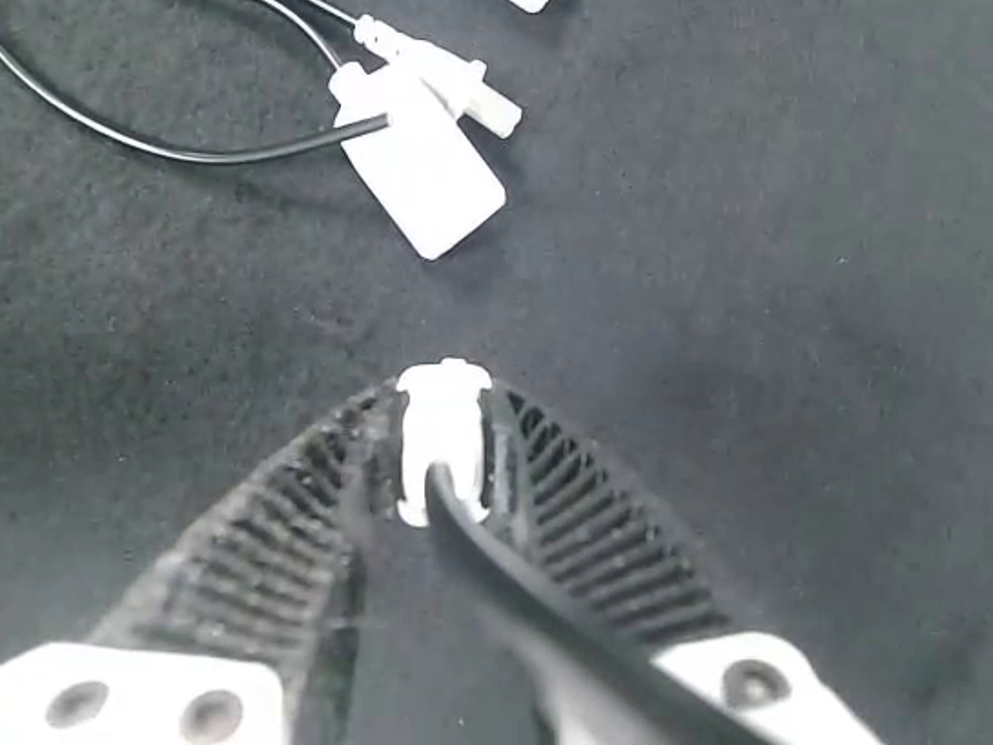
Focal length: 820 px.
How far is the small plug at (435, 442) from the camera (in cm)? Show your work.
Real size ≈ 1.2 cm
Endpoints: (402, 443), (484, 441)
Size in the image = √((484 - 402)² + (443 - 441)²) = 82 px
Distance = focal length · real size / size in the image = 820 · 1.2 / 82 = 12.0 cm
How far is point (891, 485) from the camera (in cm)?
27.6
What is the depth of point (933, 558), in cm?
28.0
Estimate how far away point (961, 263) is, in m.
0.28
